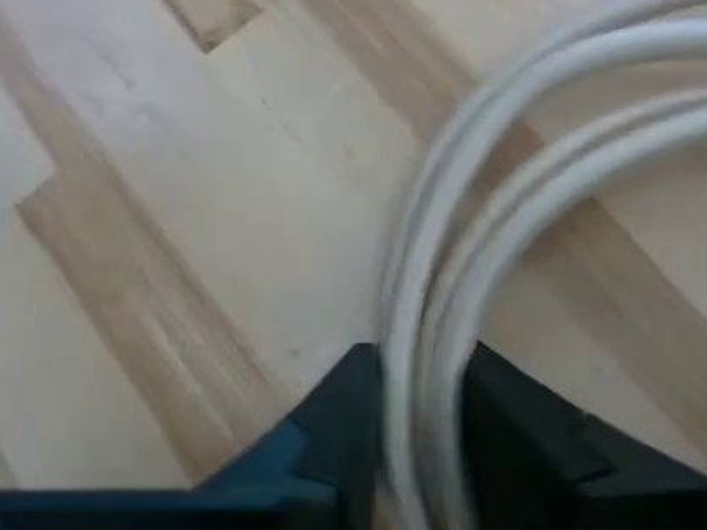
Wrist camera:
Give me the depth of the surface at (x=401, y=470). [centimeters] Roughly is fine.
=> roughly 9 cm
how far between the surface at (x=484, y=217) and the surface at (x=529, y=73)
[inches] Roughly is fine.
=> roughly 1 in
